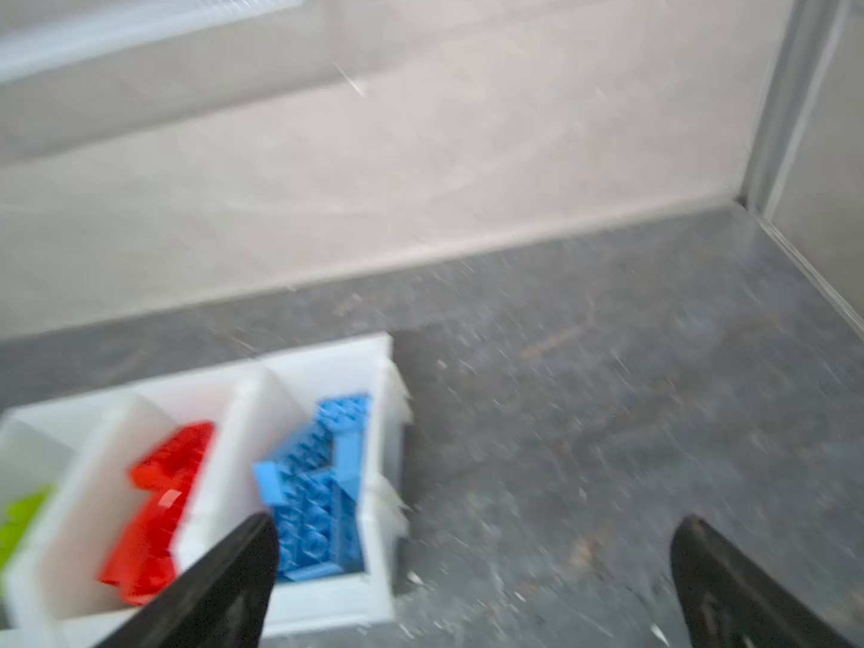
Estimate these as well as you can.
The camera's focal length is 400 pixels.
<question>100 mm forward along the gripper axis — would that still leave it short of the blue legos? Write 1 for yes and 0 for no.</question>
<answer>1</answer>
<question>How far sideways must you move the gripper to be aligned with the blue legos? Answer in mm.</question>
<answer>left: 107 mm</answer>
